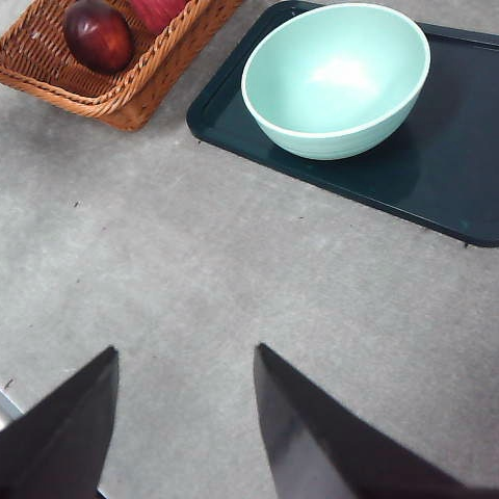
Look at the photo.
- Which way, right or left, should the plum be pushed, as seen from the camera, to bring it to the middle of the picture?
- right
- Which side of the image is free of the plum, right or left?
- right
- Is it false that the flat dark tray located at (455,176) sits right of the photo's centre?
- no
